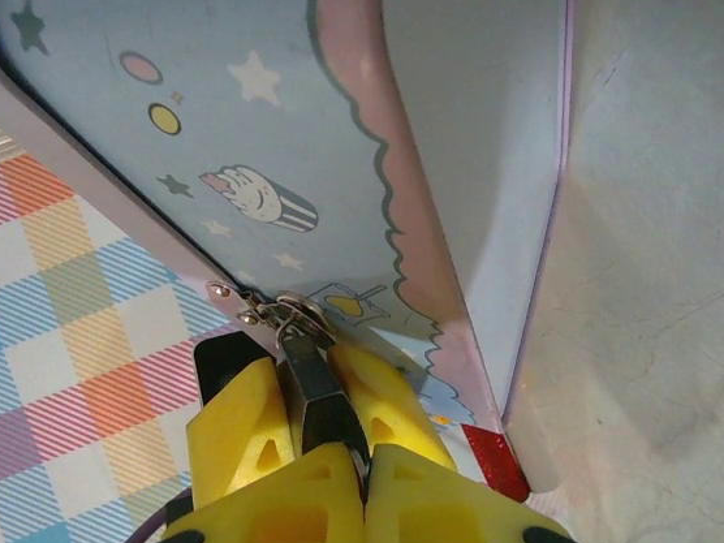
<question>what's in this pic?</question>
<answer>Yellow gripper fingers are holding a dark, faceted piece near the metal hardware on a pastel, cartoon-printed case.</answer>
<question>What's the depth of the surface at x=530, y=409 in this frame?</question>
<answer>About 43.0 cm from the camera.</answer>
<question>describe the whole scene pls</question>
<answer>A pale blue and pink case with printed stars and a cupcake-like treat fills much of the view, with silvery metal hardware on its edge. Yellow gripper fingers reach in from the bottom with a dark, faceted piece between them. A colorful checked cloth is on the left and a pale, marbled surface is on the right.</answer>
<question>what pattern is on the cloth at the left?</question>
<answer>multicolored checks with diagonal stripes</answer>
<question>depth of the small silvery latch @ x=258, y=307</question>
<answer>Around 12.3 cm.</answer>
